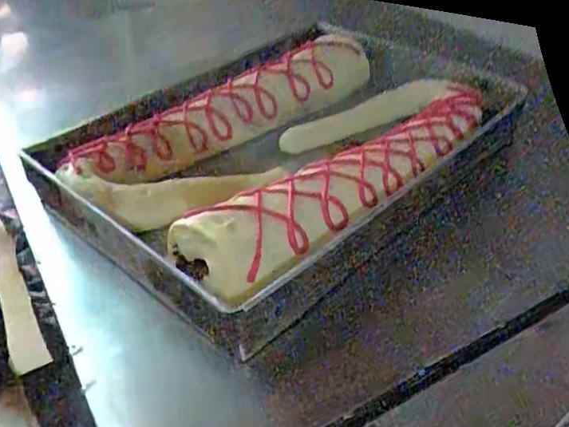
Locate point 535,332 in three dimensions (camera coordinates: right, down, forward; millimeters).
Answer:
(217, 103, 496)

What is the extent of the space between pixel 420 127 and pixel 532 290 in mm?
241

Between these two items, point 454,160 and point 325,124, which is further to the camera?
point 325,124

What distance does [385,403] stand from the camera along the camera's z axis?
0.440m

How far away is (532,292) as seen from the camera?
53.0cm

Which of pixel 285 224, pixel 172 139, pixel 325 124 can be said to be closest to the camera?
pixel 285 224

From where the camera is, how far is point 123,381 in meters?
0.478

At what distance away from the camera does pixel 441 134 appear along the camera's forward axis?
0.683 metres

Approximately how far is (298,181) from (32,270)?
102.0cm

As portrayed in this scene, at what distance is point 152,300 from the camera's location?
524mm

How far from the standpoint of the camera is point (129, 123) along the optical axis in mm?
686

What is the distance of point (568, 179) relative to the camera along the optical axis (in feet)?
1.945

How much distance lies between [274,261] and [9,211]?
46.99 inches

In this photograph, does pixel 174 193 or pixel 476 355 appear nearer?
pixel 476 355

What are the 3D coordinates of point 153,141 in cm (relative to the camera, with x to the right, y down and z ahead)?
(-15.0, -8.2, 65.7)

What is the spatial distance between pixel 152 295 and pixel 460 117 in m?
0.423

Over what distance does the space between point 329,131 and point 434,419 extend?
1.377 ft

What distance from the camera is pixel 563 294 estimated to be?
0.530 metres

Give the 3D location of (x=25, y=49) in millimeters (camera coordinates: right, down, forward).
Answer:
(-375, -237, 830)

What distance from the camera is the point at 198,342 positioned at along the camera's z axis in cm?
48.3

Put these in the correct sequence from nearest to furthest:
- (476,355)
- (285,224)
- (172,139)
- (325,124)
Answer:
(476,355)
(285,224)
(172,139)
(325,124)

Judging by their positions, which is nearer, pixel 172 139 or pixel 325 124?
pixel 172 139

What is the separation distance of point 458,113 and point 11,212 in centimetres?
119.6
